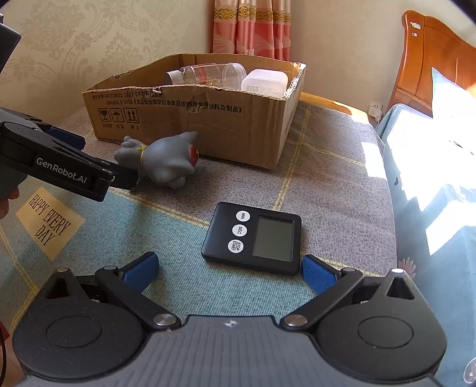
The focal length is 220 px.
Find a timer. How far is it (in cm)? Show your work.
Location: (253, 237)
Opposite edges: (207, 230), (300, 246)
Apparent span = sqrt((300 - 207)^2 + (246 - 230)^2) = 94 px
Real span: about 6.9 cm
Depth = focal length * real span / apparent span = 220 * 6.9 / 94 = 16.1 cm
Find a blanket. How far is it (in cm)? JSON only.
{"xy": [327, 193], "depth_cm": 20.3}
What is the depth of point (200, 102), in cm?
18.6
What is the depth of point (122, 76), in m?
0.270
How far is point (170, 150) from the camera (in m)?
0.180
